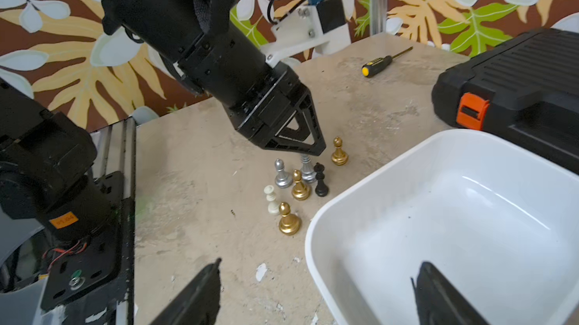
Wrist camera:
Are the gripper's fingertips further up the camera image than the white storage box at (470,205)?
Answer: No
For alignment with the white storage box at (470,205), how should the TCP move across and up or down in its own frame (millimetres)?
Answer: Right by 176mm, down by 123mm
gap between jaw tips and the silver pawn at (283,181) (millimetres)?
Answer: 285mm
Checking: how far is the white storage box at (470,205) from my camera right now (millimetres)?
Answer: 304mm
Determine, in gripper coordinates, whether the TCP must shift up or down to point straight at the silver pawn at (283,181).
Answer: Down
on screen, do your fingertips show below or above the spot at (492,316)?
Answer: Above
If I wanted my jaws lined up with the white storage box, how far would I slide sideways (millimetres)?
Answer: Right by 176mm
